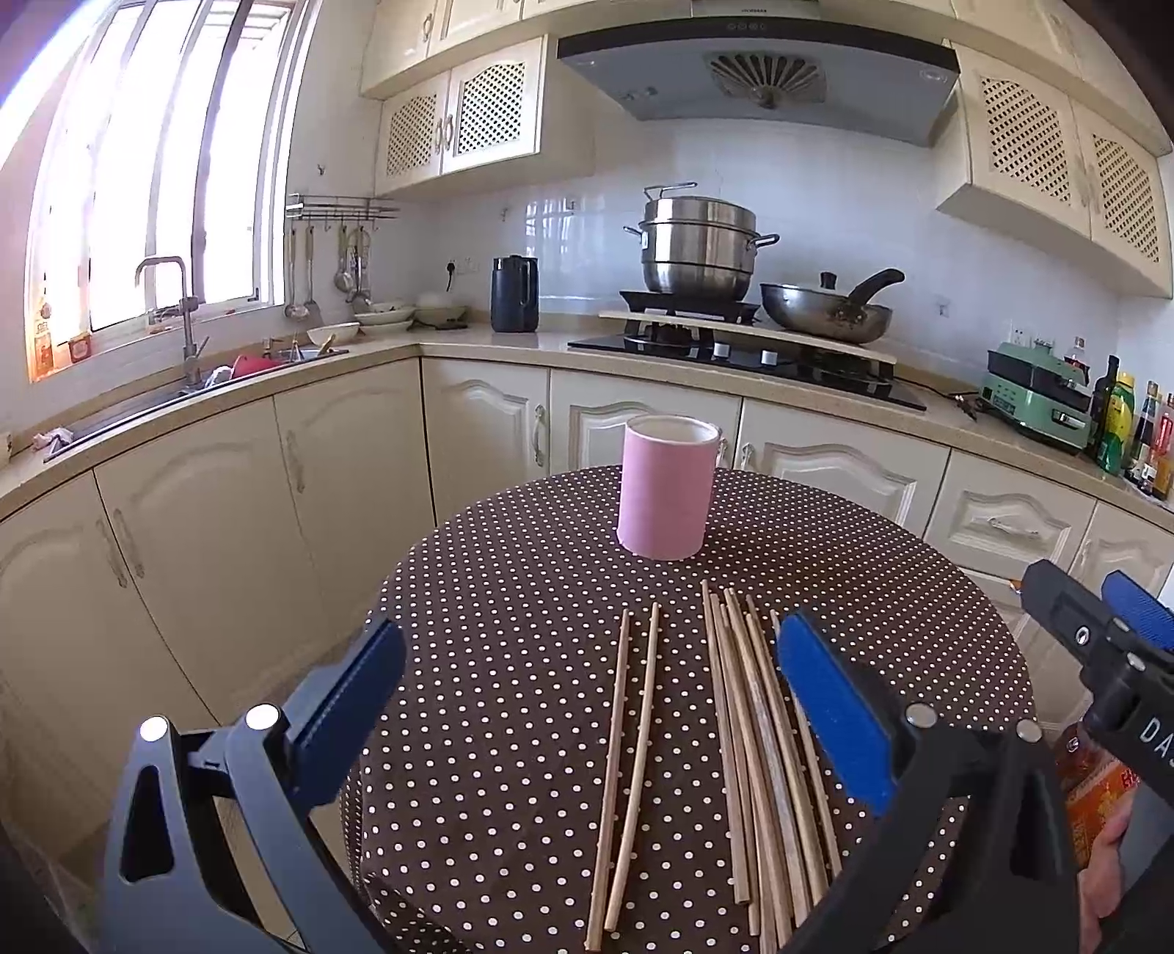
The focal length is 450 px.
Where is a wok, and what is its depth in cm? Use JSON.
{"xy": [826, 312], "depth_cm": 76.4}
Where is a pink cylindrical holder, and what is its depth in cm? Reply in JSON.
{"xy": [666, 489], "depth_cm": 36.4}
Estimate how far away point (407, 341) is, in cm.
111.4
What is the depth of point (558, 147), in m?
1.033
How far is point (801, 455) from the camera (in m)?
0.753
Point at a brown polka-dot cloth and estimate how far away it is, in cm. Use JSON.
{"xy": [514, 588], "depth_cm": 34.9}
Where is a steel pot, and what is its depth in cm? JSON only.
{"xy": [698, 250], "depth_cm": 87.2}
